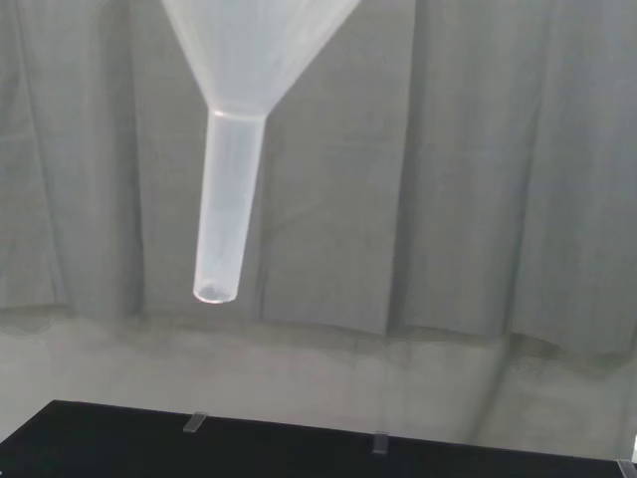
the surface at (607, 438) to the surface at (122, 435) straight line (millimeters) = 710
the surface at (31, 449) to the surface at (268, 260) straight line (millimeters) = 379
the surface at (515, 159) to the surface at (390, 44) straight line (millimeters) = 214
